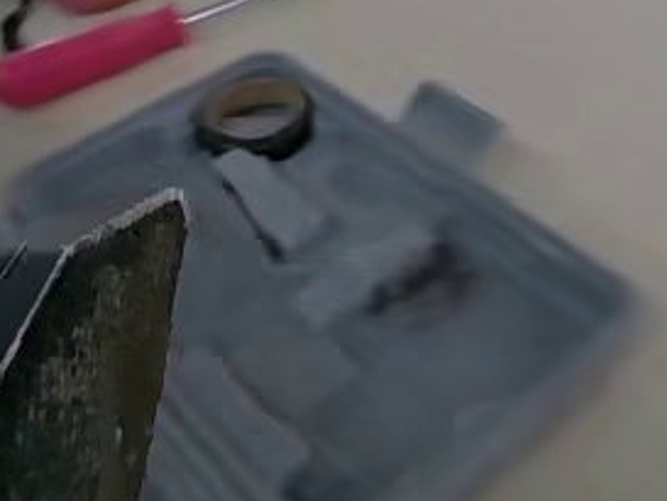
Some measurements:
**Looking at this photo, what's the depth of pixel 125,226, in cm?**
About 8.5 cm.

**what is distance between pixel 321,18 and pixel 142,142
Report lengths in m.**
About 0.116 m.

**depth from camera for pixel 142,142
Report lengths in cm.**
About 35.6 cm.

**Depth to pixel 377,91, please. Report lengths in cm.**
About 37.8 cm.

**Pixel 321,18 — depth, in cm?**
About 42.8 cm.

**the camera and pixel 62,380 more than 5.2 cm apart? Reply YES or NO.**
YES.

